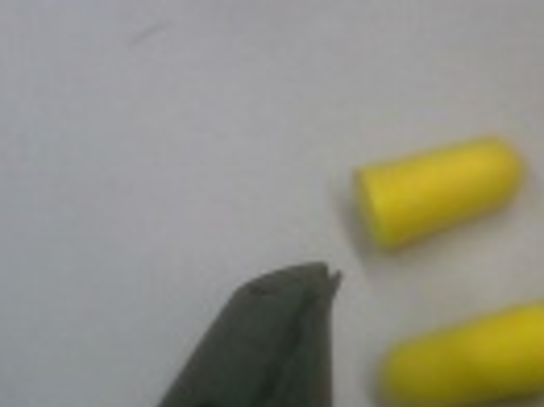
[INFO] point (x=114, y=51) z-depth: 16 centimeters
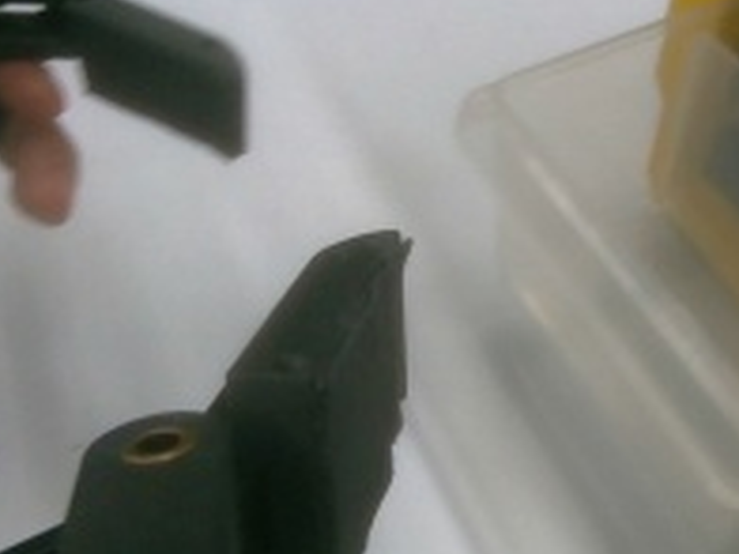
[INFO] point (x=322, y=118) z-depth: 36 centimeters
